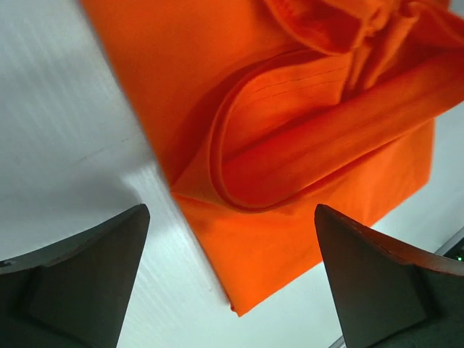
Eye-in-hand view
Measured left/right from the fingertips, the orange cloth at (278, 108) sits 3.1cm right.
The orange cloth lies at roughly 16.0cm from the camera.
